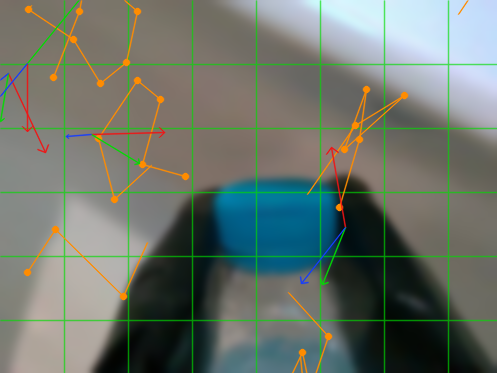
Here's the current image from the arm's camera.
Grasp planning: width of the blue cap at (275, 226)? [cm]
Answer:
2.9
